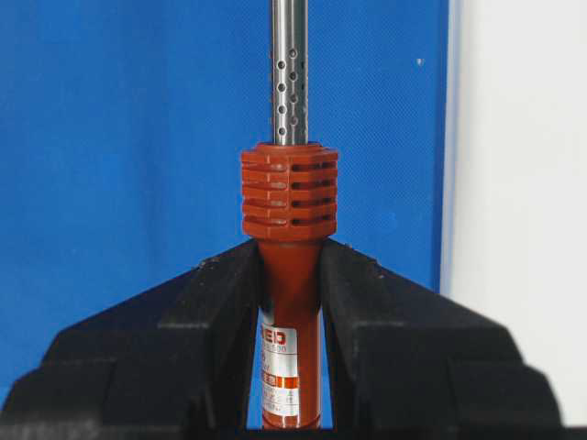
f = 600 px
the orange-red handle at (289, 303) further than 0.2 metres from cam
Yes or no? no
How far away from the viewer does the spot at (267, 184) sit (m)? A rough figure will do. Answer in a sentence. The spot at (267, 184) sits 0.15 metres from the camera.
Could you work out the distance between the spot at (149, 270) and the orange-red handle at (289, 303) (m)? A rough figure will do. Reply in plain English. Straight-line distance, the spot at (149, 270) to the orange-red handle at (289, 303): 0.13 metres.
